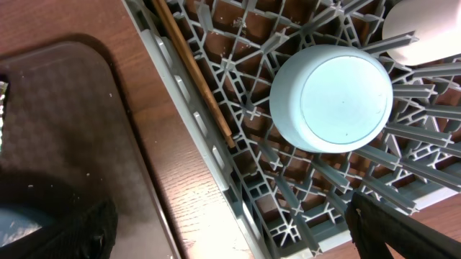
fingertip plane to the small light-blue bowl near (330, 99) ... 5 inches
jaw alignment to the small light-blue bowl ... Right by 4 inches, up by 0 inches
